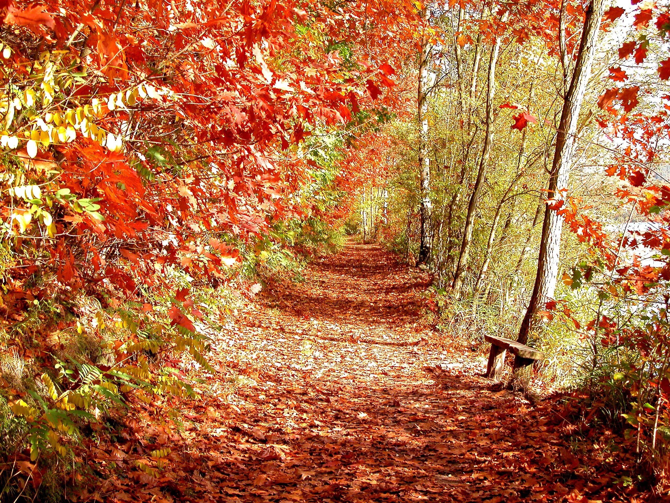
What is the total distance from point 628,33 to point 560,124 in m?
5.26

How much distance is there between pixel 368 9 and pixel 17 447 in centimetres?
916

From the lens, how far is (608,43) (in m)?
10.9

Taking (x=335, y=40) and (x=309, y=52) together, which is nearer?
(x=309, y=52)

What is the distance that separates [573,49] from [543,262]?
372 cm

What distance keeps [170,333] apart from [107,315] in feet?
2.53

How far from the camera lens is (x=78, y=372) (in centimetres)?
344

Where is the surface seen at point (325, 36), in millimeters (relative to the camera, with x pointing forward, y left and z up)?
(11633, 220, 5087)

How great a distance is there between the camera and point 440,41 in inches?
481

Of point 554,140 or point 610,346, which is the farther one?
point 554,140

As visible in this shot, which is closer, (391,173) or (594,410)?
(594,410)

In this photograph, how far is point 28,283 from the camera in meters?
4.05

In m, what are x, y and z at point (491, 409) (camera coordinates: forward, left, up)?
(5.92, -1.89, -1.90)

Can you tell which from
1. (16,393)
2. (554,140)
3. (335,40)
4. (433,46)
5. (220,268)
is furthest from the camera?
(433,46)

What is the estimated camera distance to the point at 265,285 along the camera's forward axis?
42.2ft

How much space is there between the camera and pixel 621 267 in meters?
5.20

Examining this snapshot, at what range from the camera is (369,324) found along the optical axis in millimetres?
11594

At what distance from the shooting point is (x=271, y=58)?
5.47m

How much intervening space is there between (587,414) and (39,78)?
4856 mm

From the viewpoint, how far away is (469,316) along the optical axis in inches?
400

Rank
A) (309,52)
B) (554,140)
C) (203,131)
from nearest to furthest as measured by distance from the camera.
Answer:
1. (203,131)
2. (309,52)
3. (554,140)

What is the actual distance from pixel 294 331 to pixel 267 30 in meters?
7.95

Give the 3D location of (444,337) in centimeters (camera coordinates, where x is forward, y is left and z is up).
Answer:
(1022, -227, -178)
